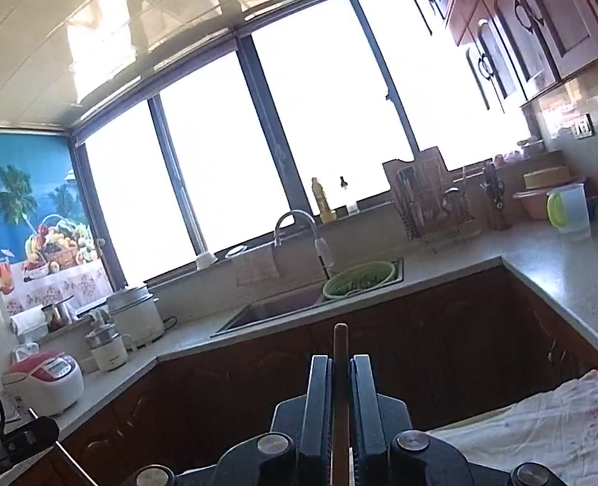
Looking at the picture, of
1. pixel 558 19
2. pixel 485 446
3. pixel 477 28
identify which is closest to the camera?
pixel 485 446

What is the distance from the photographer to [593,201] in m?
1.09

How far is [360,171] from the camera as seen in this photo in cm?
208.9

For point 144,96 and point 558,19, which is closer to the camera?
point 558,19

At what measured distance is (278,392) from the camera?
1446 millimetres

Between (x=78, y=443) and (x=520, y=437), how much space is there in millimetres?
1260

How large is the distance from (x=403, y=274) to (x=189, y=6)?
1.72 m

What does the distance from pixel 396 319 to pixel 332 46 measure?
164.6cm

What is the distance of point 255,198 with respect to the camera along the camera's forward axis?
2.26 m

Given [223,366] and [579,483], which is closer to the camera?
[579,483]

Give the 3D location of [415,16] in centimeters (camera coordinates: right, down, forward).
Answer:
(65.1, -134.7, 194.6)

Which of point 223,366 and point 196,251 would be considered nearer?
point 223,366

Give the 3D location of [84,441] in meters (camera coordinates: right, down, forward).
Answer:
(-0.738, 0.644, 1.046)

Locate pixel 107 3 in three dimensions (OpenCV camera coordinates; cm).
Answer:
(-87.8, -107.4, 135.7)

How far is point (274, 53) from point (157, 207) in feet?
3.94

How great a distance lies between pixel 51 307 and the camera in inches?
67.19

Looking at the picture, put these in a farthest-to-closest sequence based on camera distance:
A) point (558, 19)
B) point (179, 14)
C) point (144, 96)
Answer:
point (144, 96) → point (179, 14) → point (558, 19)

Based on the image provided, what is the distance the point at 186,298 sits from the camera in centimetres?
215.7

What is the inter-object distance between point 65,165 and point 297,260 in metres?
1.78

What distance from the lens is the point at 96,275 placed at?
2299 mm

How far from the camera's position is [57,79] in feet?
5.78

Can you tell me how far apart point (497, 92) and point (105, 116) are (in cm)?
237.8

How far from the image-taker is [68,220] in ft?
7.23
